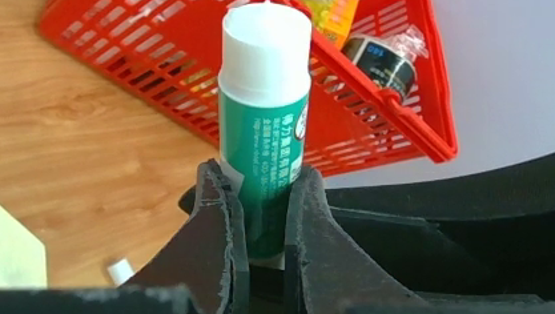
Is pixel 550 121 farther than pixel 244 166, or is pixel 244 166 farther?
pixel 550 121

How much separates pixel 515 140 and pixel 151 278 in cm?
79.6

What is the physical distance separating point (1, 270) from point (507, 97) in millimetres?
652

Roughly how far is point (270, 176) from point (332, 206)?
36 mm

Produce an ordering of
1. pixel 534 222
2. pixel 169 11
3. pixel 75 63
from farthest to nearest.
pixel 75 63
pixel 169 11
pixel 534 222

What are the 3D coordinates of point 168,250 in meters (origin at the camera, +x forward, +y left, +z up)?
(0.091, 0.017, -0.014)

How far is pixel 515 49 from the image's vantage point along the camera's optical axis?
2.537 feet

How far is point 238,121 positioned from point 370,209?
0.055m

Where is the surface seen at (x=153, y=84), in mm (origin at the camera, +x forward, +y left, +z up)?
(607, 132, 78)

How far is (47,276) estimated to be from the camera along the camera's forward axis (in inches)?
19.17

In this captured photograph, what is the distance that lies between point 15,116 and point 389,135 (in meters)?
0.379

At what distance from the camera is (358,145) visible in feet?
2.186

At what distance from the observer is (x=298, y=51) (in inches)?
4.40

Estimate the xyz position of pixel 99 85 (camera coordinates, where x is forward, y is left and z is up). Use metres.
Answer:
(0.595, 0.186, 0.075)

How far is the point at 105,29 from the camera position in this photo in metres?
0.528

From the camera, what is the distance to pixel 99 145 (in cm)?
57.1

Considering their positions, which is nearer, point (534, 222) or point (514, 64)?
point (534, 222)

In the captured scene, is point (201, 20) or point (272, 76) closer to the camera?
point (272, 76)

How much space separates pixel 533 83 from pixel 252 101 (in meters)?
0.745

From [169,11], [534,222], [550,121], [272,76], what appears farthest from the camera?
[550,121]

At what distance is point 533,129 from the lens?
0.779 m

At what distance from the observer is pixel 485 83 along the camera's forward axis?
2.634 ft

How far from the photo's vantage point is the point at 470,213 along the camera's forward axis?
0.151 metres
